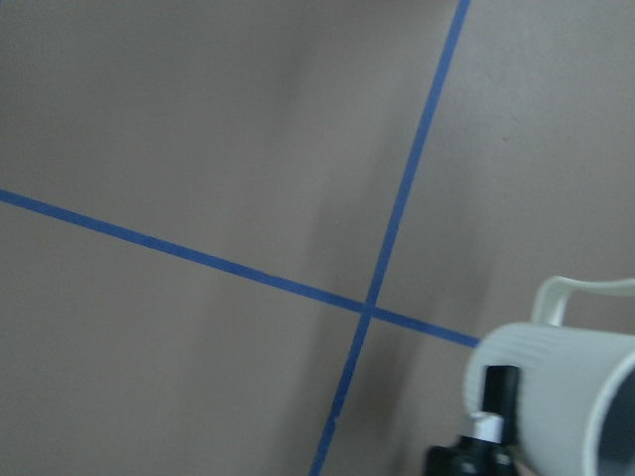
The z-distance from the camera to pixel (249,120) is 0.409 meters.
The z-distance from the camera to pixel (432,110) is 0.416 meters.
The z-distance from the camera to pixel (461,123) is 0.416 meters.
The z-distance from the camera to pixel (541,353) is 0.219 meters.
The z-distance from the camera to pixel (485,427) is 0.234 meters.
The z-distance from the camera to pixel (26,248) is 0.402 meters.
